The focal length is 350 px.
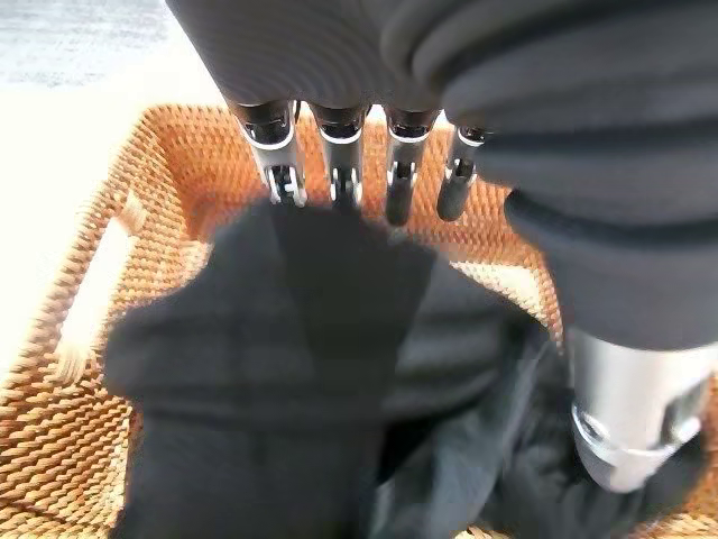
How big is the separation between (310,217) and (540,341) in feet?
0.492

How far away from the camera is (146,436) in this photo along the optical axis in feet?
0.483

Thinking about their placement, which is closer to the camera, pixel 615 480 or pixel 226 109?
pixel 615 480

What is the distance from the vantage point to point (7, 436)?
0.524 ft

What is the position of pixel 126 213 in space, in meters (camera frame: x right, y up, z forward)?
(-0.157, 0.049, 0.230)

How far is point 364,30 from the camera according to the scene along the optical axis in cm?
6.1

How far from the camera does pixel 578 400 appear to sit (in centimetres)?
7.8

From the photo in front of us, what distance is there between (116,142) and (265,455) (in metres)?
0.212

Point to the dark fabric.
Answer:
(292, 371)

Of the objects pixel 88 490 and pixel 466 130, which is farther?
pixel 88 490

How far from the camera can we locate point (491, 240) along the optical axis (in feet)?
1.137

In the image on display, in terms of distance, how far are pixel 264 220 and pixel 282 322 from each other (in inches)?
1.76

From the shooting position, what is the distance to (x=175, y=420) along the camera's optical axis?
14.7 centimetres

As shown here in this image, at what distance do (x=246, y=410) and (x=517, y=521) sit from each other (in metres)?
0.144

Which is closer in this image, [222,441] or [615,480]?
[615,480]

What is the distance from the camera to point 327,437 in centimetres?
15.3

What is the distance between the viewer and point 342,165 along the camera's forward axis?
0.492 feet

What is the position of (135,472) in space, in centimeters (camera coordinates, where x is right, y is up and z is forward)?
(-9.3, -7.3, 14.2)
